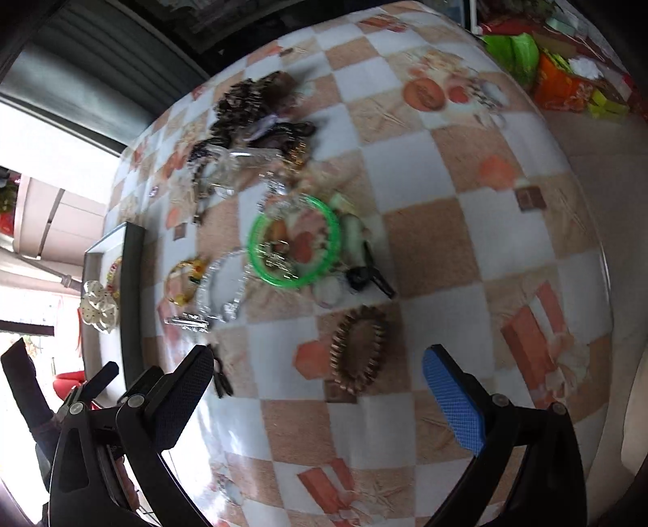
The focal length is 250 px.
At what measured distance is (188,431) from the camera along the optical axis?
0.225 m

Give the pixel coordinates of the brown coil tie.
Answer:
[359, 351]

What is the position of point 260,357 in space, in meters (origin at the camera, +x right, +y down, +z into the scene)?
(-0.049, 0.069, 0.202)

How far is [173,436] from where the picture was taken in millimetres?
63

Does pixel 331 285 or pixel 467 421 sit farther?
pixel 331 285

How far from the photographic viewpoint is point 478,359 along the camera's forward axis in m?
0.139

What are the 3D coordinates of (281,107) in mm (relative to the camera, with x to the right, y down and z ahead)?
(-41, -195, 239)

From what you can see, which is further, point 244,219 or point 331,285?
point 244,219

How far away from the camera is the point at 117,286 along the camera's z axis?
30.8cm

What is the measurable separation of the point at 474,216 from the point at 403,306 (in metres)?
0.085

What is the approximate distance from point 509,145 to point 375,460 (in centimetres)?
27.5

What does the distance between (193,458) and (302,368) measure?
0.211 metres

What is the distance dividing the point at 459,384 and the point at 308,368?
5.20 inches

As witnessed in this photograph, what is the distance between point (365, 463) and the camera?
0.155 m

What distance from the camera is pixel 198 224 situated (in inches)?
9.95

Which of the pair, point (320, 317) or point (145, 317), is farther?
point (145, 317)

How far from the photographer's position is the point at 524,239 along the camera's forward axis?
131mm

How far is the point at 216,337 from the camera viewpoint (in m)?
0.223
